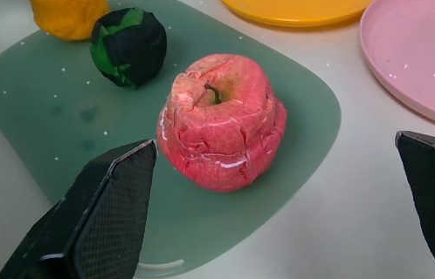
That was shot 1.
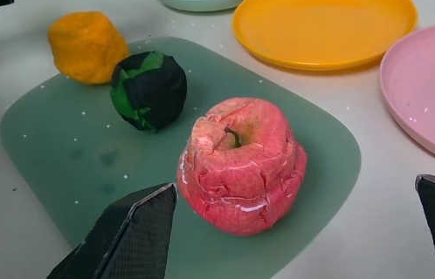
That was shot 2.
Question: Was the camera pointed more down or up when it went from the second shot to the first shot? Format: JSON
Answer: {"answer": "down"}

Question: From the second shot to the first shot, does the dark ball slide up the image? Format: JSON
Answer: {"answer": "yes"}

